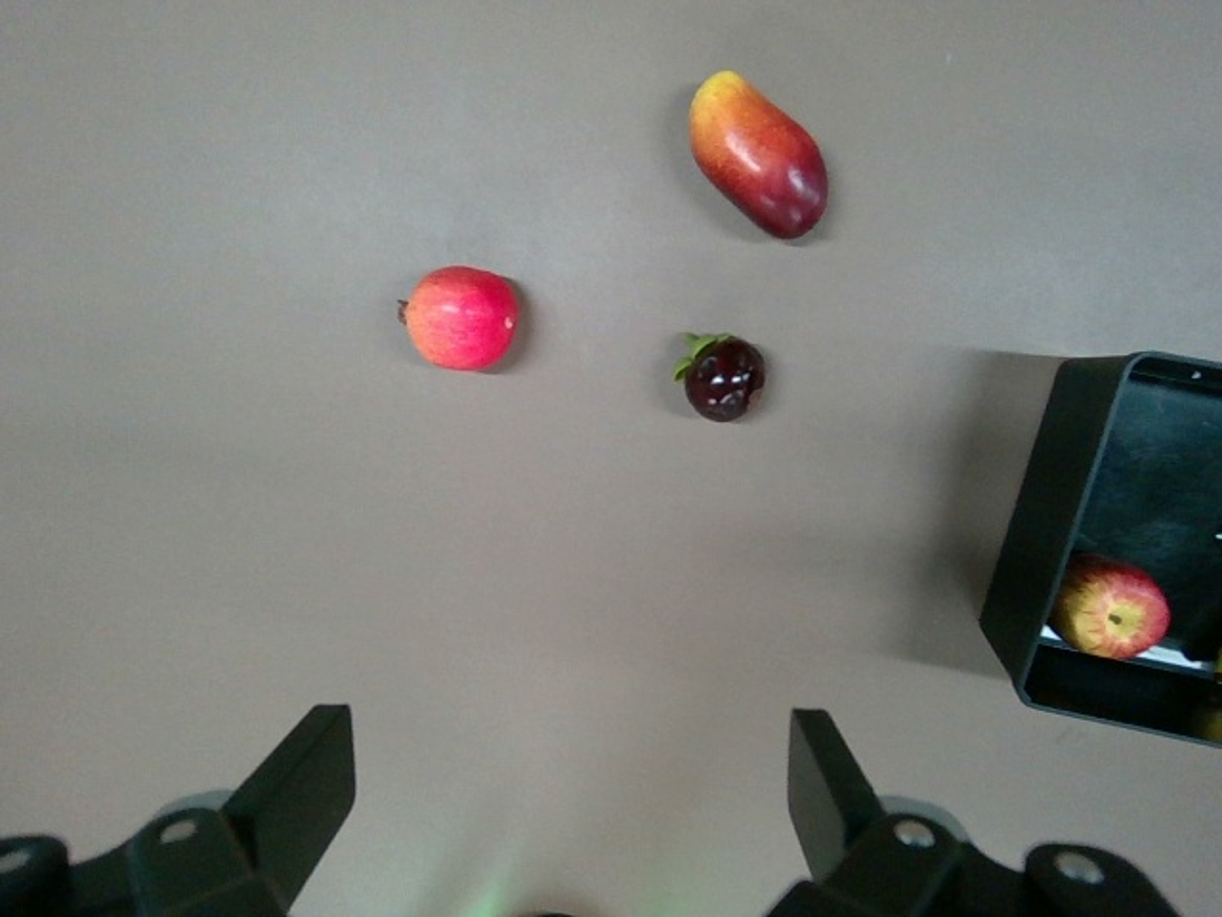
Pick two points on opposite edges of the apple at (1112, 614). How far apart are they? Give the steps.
Real span ≈ 6.6 cm
Edges: (1098, 656), (1128, 567)
Span in pixels = √((1128 - 1098)² + (656 - 567)²) = 94 px
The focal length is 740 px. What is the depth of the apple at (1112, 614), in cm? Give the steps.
Depth = focal length × real span / span in pixels = 740 × 6.6 / 94 = 52.0 cm
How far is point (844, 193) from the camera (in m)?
0.535
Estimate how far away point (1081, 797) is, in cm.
61.1
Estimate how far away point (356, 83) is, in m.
0.556
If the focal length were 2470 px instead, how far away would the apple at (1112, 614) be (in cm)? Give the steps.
Depth = focal length × real span / span in pixels = 2470 × 6.6 / 94 = 173.4 cm
